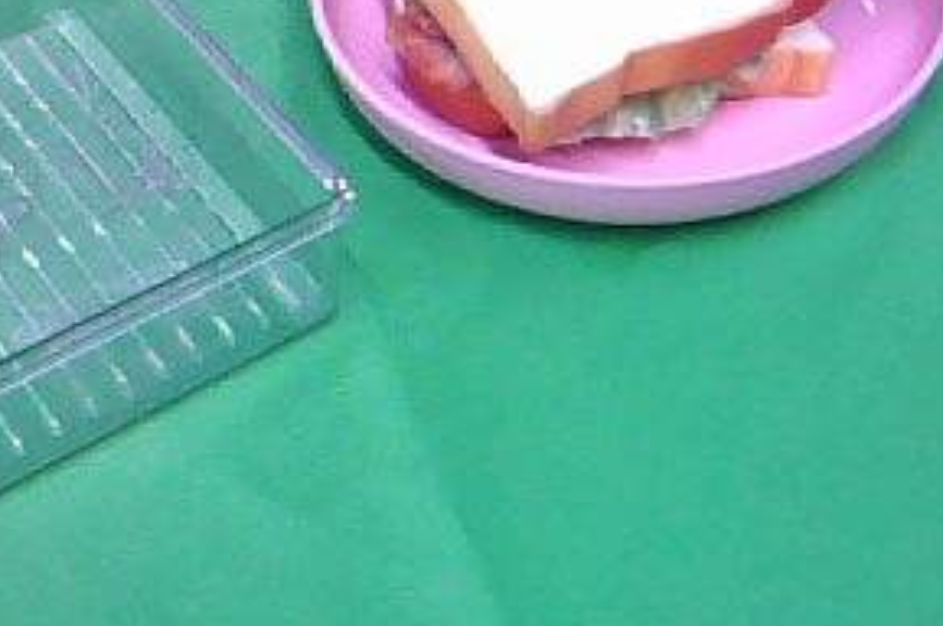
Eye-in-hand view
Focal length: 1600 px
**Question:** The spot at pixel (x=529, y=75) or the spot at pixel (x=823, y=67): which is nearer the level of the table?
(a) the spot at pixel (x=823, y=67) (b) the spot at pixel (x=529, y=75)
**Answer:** (a) the spot at pixel (x=823, y=67)

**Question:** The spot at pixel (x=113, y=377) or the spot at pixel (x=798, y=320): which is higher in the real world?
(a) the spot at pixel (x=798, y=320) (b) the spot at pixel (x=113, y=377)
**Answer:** (b) the spot at pixel (x=113, y=377)

